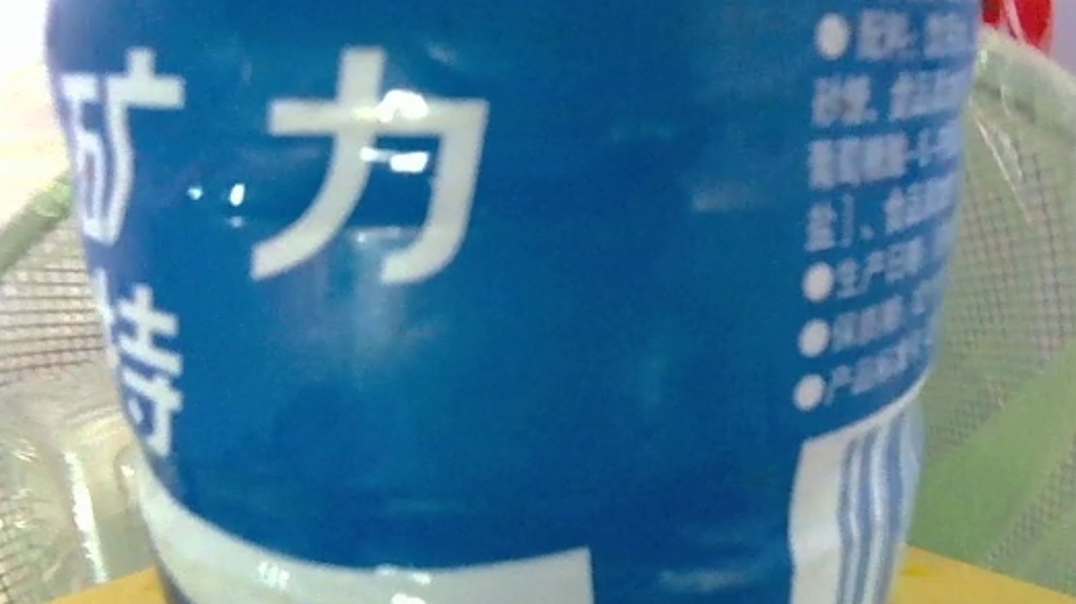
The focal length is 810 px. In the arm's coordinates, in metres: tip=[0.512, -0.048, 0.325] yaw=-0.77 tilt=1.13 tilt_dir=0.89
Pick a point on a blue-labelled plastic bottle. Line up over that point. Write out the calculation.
Blue-labelled plastic bottle: pixel (516, 299)
Going straight down, the gripper lands at: (536, 573)
Gap right in the picture ≈ 0.009 m, after correcting for the viewing angle (in raw pixels, the point is left of the landing spot)
Gap up in the picture ≈ -0.001 m
Picture right, in the arm's axes = (cos(yaw), sin(yaw)) = (cos(-0.77), sin(-0.77)) = (0.718, -0.696)
Picture up, in the arm's axes = (-sin(yaw), cos(yaw)) = (0.696, 0.718)
Move = gap right · picture right + gap up · picture up = 0.009 · (0.718, -0.696) + (-0.001) · (0.696, 0.718) = (0.006, -0.007) m
Goal = tip + move = (0.512, -0.048) + (0.006, -0.007) = (0.518, -0.055) m
Length of the move = √(0.006² + (-0.007)²) = 0.009 m
Lined up already (within 0.02 m)? 0.009 < 0.02, so yes
